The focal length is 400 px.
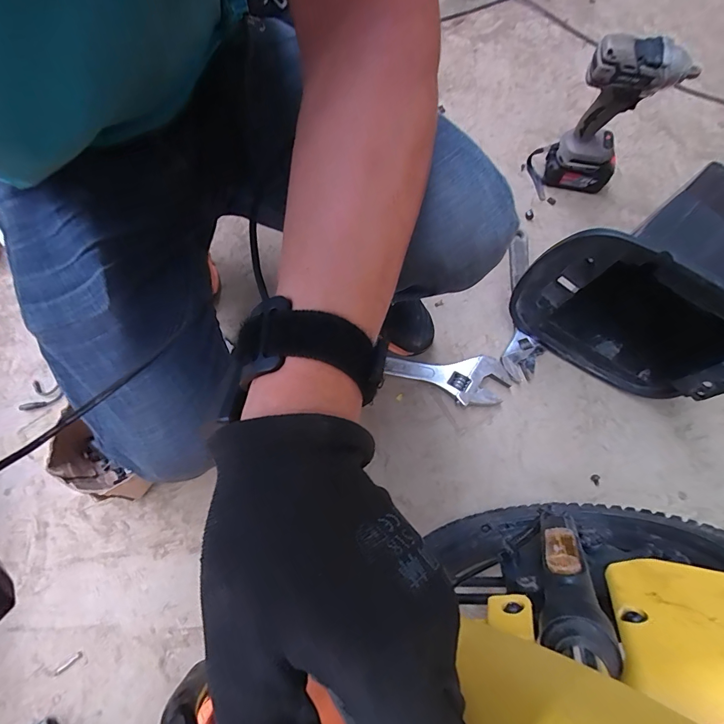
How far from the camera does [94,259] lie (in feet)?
1.11

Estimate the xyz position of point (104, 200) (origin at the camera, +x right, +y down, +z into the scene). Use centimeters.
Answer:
(-22.5, -14.1, 34.5)

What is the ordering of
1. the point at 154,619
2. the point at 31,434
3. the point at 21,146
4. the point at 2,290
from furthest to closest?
the point at 2,290
the point at 31,434
the point at 154,619
the point at 21,146

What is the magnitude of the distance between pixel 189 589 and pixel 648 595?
57.5cm

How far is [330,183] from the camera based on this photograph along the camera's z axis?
184 millimetres

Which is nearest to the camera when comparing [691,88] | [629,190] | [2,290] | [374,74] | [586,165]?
[374,74]

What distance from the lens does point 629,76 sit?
23.54 inches

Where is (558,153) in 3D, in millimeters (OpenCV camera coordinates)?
(386, -411, 778)

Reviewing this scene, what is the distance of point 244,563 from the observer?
12.2 cm

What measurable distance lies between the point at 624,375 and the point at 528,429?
189mm

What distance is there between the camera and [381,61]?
18.4 cm

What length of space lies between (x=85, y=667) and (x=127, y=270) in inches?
22.54

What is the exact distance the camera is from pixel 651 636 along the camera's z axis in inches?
9.86

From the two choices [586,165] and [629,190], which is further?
[629,190]

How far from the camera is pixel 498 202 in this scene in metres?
0.26

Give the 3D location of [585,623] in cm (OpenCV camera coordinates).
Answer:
(13.4, 15.6, 23.6)

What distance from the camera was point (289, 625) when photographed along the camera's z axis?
0.11 m

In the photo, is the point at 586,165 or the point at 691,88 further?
the point at 691,88

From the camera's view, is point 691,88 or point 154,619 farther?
point 691,88

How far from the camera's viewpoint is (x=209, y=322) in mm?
416

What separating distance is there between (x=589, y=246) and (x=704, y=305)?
154 millimetres

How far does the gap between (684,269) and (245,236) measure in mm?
676

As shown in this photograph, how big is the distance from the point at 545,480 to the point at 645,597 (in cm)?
36.5
